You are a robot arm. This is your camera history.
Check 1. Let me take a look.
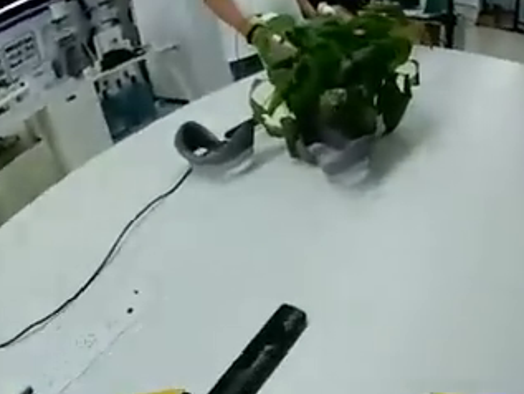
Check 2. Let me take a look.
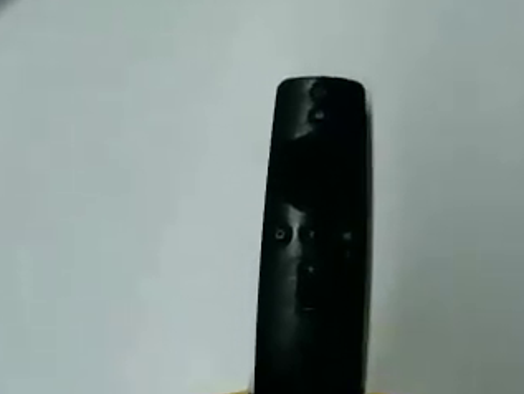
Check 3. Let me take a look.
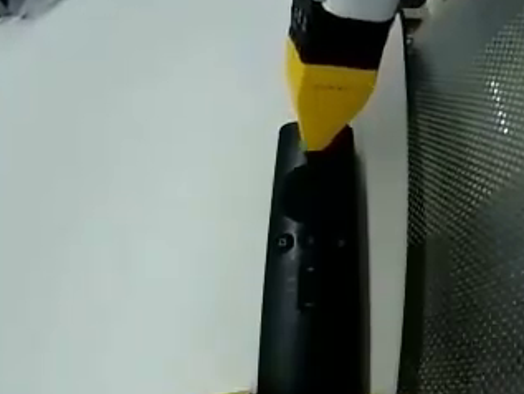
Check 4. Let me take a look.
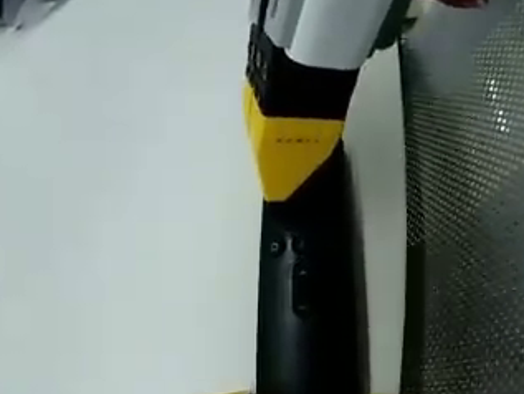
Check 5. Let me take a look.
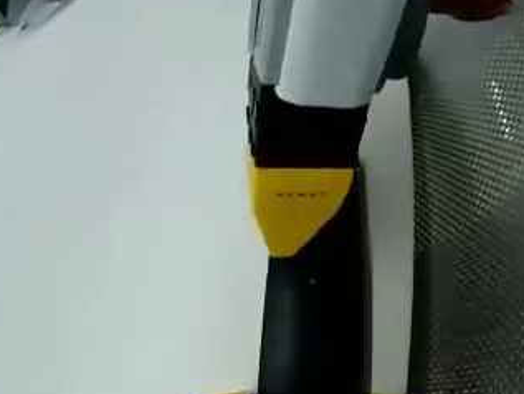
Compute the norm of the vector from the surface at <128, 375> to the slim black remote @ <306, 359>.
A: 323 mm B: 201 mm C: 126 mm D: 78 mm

D: 78 mm

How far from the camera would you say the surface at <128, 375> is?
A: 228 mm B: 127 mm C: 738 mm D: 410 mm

B: 127 mm

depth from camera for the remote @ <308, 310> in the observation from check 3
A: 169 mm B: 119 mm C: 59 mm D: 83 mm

B: 119 mm

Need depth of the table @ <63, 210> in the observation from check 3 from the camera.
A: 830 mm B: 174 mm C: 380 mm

B: 174 mm

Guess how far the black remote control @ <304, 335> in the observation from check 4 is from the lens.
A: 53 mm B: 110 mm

B: 110 mm

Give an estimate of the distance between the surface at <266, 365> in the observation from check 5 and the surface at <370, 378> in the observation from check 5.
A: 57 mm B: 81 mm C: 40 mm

C: 40 mm

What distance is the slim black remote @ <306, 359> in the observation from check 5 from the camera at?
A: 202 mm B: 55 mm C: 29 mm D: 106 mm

D: 106 mm

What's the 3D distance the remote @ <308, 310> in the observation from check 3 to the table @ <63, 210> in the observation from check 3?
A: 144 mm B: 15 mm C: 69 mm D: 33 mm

A: 144 mm

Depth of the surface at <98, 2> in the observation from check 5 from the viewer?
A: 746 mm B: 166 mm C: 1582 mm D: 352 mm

D: 352 mm

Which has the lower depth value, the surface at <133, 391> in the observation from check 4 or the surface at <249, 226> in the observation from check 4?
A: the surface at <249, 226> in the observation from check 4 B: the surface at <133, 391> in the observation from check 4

B: the surface at <133, 391> in the observation from check 4

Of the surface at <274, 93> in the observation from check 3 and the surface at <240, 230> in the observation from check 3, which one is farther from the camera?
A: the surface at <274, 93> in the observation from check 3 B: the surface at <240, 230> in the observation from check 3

A: the surface at <274, 93> in the observation from check 3

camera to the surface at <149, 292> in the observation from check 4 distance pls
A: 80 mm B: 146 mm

B: 146 mm

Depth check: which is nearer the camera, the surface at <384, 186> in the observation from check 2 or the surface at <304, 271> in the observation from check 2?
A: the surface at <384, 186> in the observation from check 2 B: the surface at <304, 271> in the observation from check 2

B: the surface at <304, 271> in the observation from check 2

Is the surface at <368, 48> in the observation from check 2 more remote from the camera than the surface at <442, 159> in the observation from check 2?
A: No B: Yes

B: Yes

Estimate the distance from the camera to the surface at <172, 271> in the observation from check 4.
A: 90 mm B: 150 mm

B: 150 mm

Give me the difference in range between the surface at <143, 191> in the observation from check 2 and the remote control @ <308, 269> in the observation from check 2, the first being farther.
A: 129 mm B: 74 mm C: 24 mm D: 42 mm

D: 42 mm

